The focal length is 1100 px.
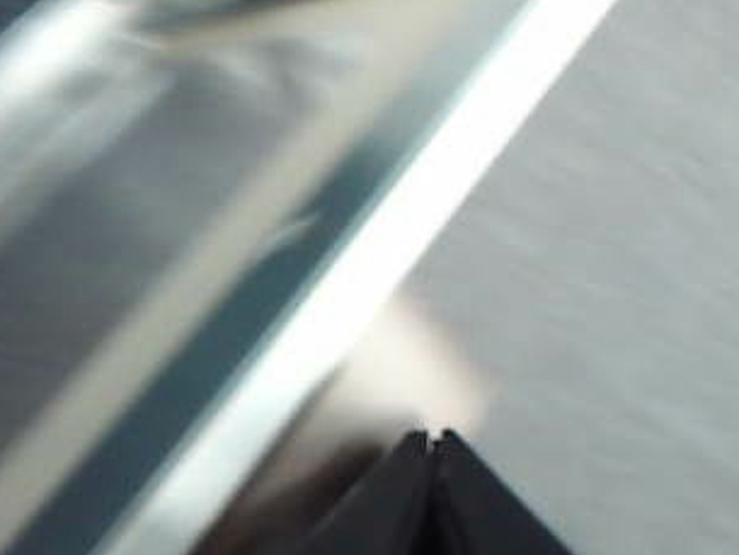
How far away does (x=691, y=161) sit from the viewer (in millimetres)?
340

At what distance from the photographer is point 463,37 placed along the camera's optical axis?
14.5 cm

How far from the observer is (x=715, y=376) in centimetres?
31.5

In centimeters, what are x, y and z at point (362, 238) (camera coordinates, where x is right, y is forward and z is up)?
(-0.1, 12.1, 0.4)

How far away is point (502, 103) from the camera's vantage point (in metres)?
0.130

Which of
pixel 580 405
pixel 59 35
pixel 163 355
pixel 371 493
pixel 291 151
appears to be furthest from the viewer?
pixel 580 405

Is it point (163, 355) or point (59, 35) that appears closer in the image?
point (163, 355)

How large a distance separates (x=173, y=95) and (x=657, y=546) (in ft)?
0.598

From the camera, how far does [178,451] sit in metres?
0.114

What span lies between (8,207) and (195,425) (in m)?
0.198

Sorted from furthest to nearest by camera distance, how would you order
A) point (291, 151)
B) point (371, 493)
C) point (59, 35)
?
point (59, 35)
point (291, 151)
point (371, 493)

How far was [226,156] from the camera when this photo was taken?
1.026 feet

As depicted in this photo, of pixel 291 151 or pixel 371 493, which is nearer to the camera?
pixel 371 493

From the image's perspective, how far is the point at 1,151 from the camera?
0.891 ft

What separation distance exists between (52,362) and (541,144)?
0.507ft

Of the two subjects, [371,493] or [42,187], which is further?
[42,187]

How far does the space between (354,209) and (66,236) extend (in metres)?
0.184

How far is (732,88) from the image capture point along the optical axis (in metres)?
0.353

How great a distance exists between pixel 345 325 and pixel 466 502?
2.4cm

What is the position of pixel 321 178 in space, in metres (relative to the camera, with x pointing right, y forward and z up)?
(-0.006, 0.147, 0.013)

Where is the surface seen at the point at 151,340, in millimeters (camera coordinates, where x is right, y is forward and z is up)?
(-29, 147, -8)

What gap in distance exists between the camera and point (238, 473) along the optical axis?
11.5cm
